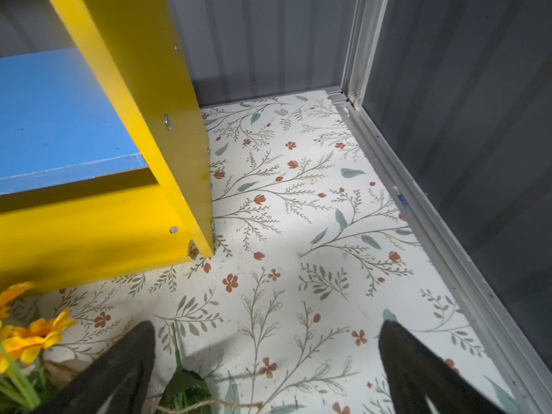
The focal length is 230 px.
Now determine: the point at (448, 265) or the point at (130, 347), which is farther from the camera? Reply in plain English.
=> The point at (448, 265) is further away.
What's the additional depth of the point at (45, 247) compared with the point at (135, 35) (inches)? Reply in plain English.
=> The point at (45, 247) is farther by 5.2 inches.
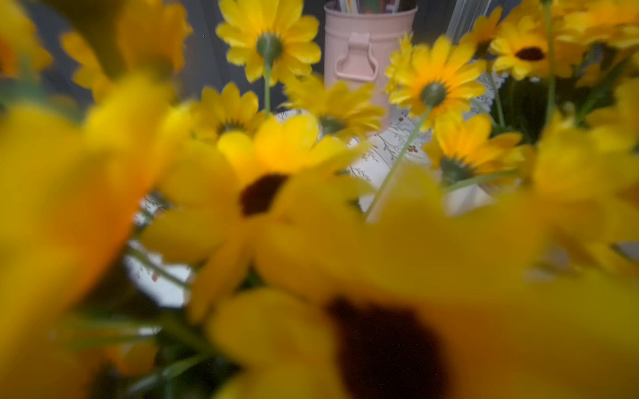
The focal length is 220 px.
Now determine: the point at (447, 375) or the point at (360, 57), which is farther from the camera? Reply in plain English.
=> The point at (360, 57) is further away.
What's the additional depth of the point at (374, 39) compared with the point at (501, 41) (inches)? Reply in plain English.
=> The point at (374, 39) is farther by 3.2 inches.
